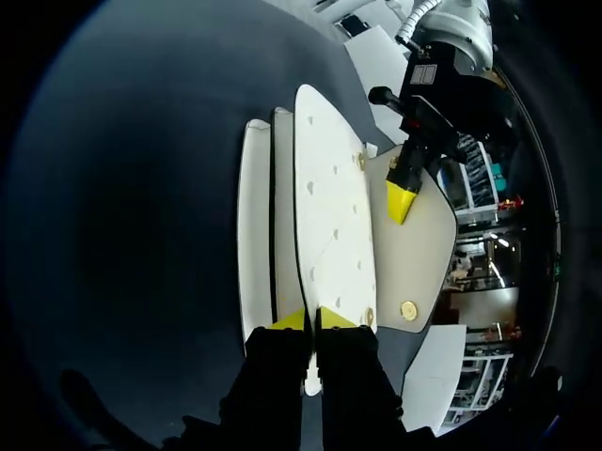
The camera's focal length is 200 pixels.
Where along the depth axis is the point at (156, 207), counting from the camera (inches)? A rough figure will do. 4 inches
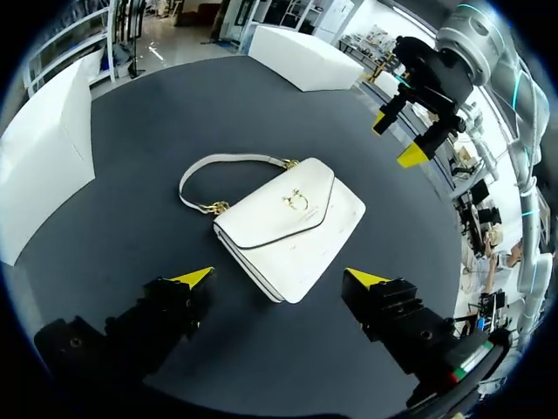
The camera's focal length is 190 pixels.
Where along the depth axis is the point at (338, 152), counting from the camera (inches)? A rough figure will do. 17 inches
